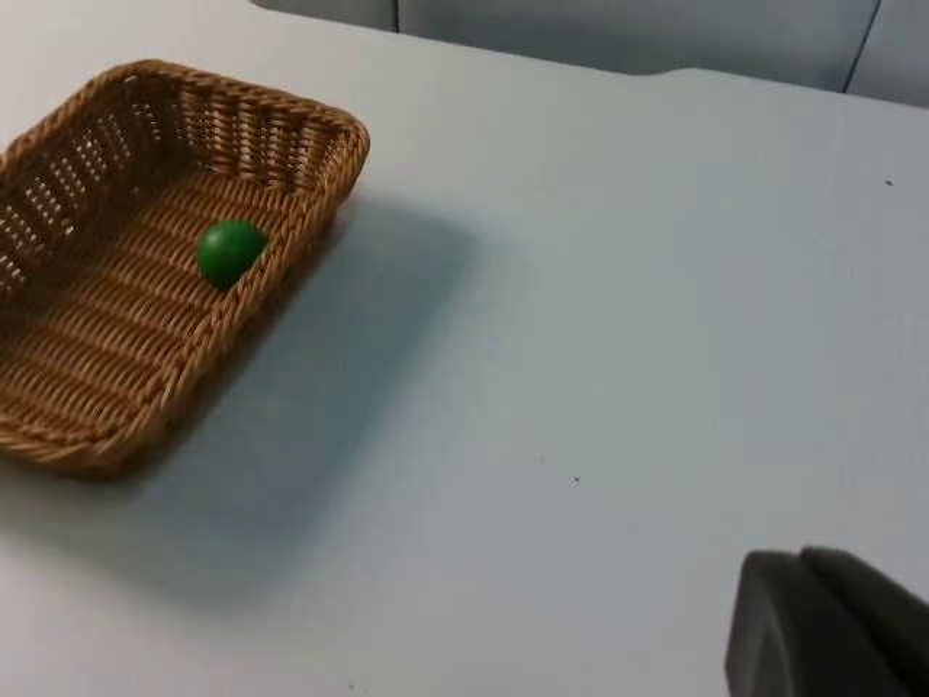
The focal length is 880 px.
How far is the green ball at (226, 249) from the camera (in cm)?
52.1
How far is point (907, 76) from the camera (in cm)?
73.3
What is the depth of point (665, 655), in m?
0.401
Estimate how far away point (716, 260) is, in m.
0.581
